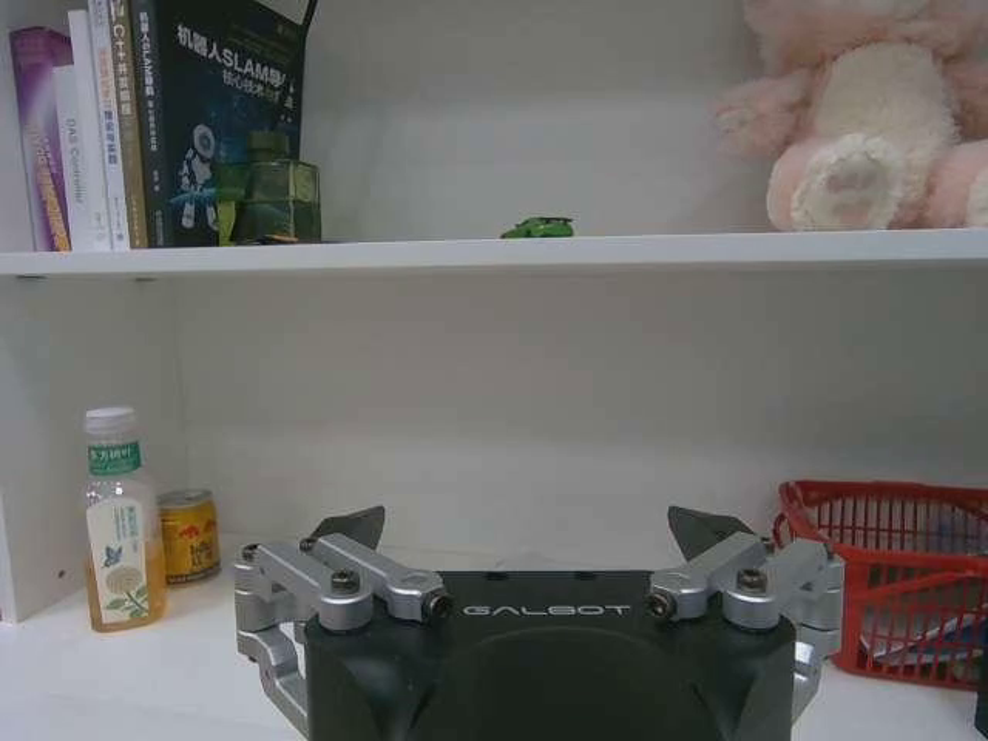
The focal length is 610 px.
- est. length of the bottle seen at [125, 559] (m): 0.206
